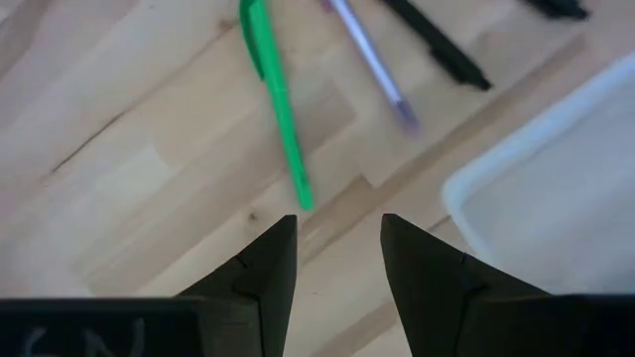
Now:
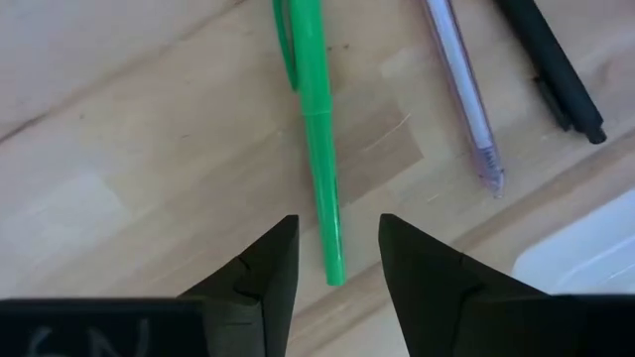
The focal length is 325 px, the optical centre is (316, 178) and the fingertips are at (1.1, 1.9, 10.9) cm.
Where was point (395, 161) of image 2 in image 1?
[338, 120]
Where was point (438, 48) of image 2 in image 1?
[351, 40]
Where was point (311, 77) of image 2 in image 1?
[270, 70]
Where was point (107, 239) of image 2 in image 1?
[160, 187]
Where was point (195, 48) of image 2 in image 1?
[203, 62]
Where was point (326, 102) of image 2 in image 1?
[284, 83]
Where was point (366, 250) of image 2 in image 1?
[329, 185]
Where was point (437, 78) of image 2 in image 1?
[358, 62]
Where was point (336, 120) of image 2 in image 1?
[292, 96]
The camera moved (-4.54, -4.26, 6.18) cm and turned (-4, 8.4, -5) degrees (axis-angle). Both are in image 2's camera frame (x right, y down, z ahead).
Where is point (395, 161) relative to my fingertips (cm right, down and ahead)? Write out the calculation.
In image 1: (338, 120)
Lens distortion: small
Without the rotation = (338, 120) rotated by (4, -8.4, 5) degrees = (296, 96)
Parallax in x = 296 - 395 = -99 px
Pixels from centre = 296 - 316 = -20 px
Depth = (focal length · move right - pixels from centre · move ahead) / parallax = (325 · (-4.54) - (-20) · 6.18) / (-99) = (-1475.5 - (-123.6)) / (-99) = -1351.9 / (-99) = 13.7 cm
Right of the camera = (x - centre x) · depth / focal length = (395 - 316) · 13.7 / 325 = 3.3 cm
Down from the camera = (y - centre y) · depth / focal length = (161 - 178) · 13.7 / 325 = -0.7 cm
Offset = (right, down, depth) - fingertips = (3.3, -0.7, 13.7) - (1.1, 1.9, 10.9) = (2.2, -2.6, 2.8) cm
Between the fingers? no
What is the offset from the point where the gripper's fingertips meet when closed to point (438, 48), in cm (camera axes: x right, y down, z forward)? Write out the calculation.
In image 1: (351, 40)
Lens distortion: small
Without the rotation = (351, 40) rotated by (4, -8.4, 5) degrees = (317, 15)
Parallax in x = 317 - 438 = -121 px
Pixels from centre = 317 - 316 = 1 px
Depth = (focal length · move right - pixels from centre · move ahead) / parallax = (325 · (-4.54) - 1 · 6.18) / (-121) = (-1475.5 - 6.18) / (-121) = -1481.68 / (-121) = 12.2 cm
Right of the camera = (x - centre x) · depth / focal length = (438 - 316) · 12.2 / 325 = 4.6 cm
Down from the camera = (y - centre y) · depth / focal length = (48 - 178) · 12.2 / 325 = -4.9 cm
Offset = (right, down, depth) - fingertips = (4.6, -4.9, 12.2) - (1.1, 1.9, 10.9) = (3.5, -6.8, 1.3) cm
Between the fingers? no
